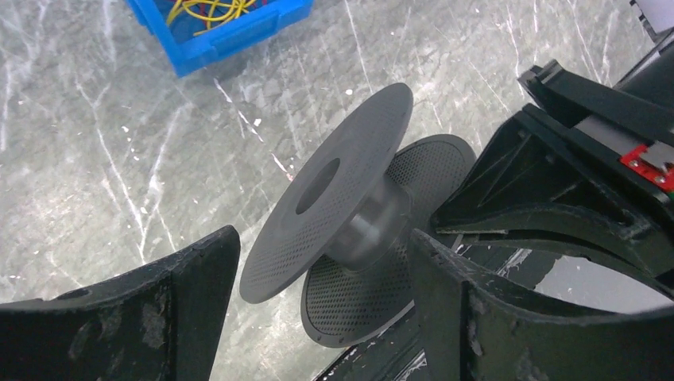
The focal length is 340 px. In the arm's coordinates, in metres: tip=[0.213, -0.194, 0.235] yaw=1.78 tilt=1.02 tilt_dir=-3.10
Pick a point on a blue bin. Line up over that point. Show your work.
Blue bin: at (192, 51)
Going straight down, the gripper lands at: (297, 231)
Offset right in the picture ≈ -0.084 m
Offset up in the picture ≈ 0.159 m
Picture right, in the arm's axes = (cos(yaw), sin(yaw)) = (cos(1.78), sin(1.78)) = (-0.208, 0.978)
Picture up, in the arm's axes = (-sin(yaw), cos(yaw)) = (-0.978, -0.208)
Move = offset right × picture right + offset up × picture up = -0.084 × (-0.208, 0.978) + 0.159 × (-0.978, -0.208) = (-0.138, -0.115) m
Target = tip + move = (0.213, -0.194) + (-0.138, -0.115) = (0.075, -0.309) m
Length of the move = √((-0.138)² + (-0.115)²) = 0.180 m
Lined up before moving (within 0.02 m)? 0.180 ≥ 0.02, so no
